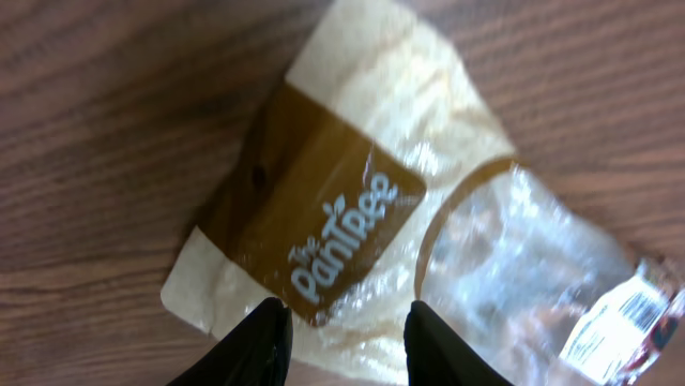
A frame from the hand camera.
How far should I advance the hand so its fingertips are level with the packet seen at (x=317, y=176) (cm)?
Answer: Around 4.6 cm
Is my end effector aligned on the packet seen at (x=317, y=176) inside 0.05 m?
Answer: Yes
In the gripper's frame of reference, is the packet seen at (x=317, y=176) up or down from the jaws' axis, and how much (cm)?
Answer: 2.2 cm up
